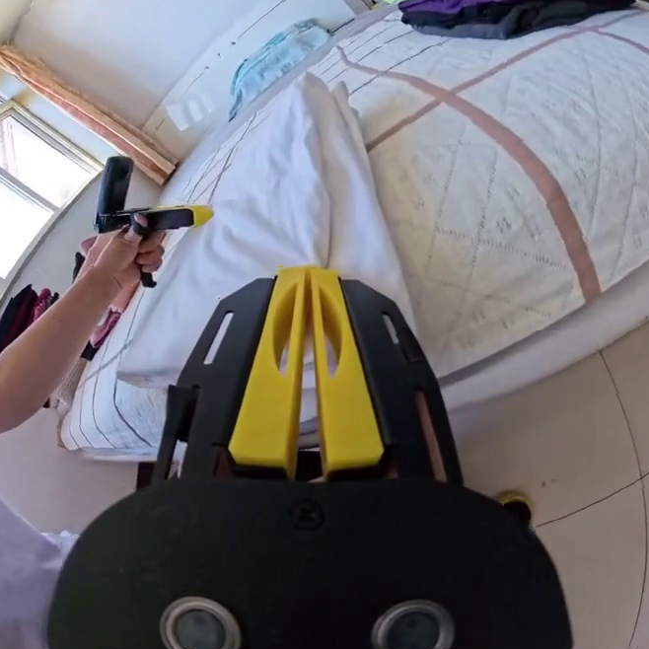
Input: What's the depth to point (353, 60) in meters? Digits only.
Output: 0.392
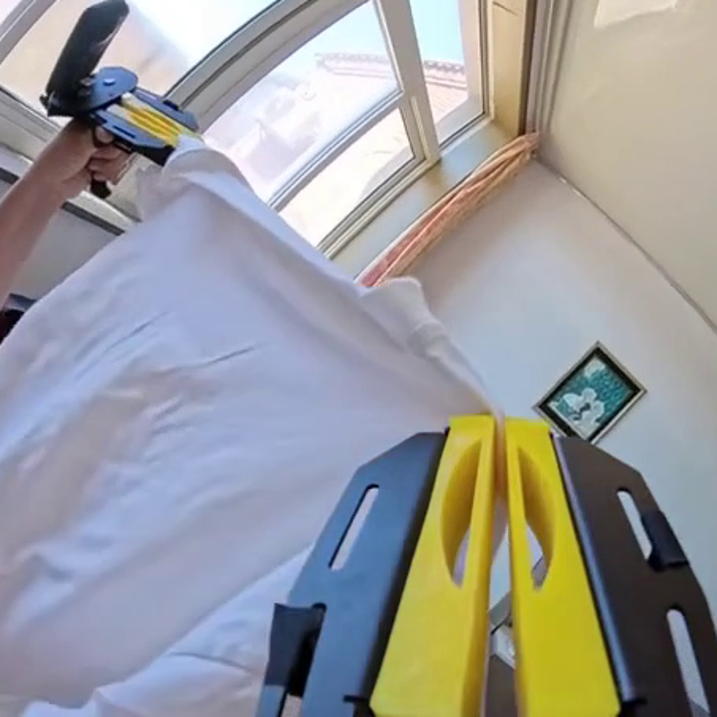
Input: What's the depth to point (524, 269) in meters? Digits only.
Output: 2.583
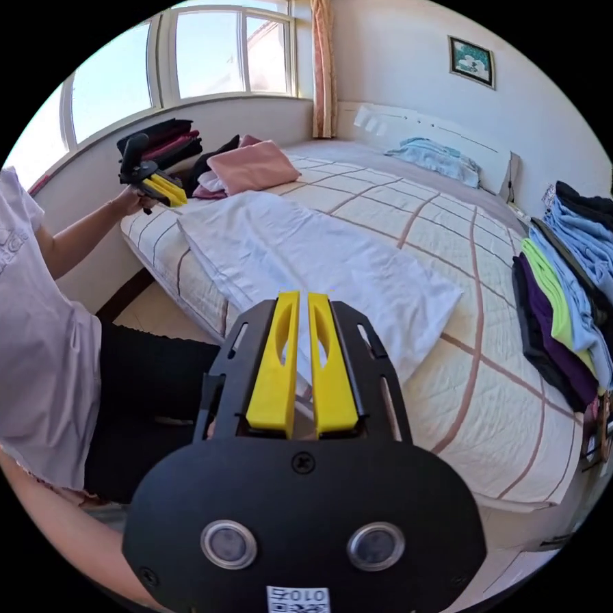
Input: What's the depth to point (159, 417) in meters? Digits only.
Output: 0.249
